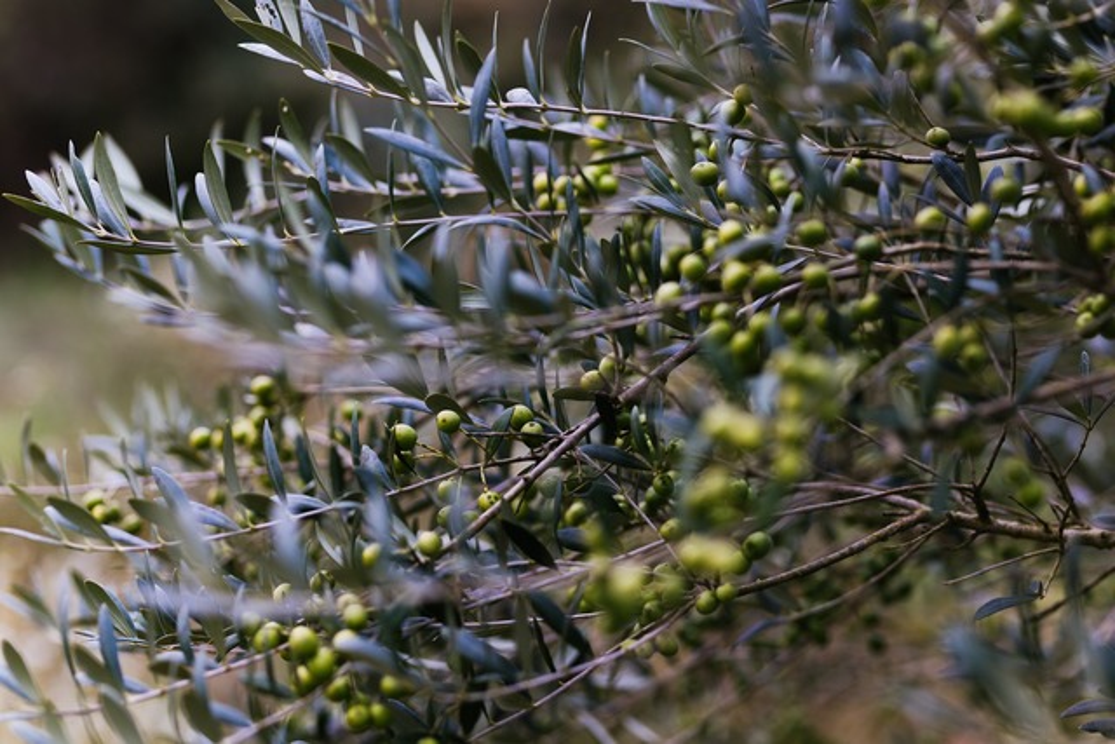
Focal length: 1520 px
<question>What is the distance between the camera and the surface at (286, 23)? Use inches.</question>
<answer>25.1 in</answer>
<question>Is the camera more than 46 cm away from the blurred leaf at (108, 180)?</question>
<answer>yes</answer>
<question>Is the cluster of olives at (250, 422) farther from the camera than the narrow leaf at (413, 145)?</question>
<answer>yes</answer>
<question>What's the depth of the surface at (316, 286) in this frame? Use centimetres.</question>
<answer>49.9 cm</answer>
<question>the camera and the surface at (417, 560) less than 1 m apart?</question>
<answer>yes</answer>
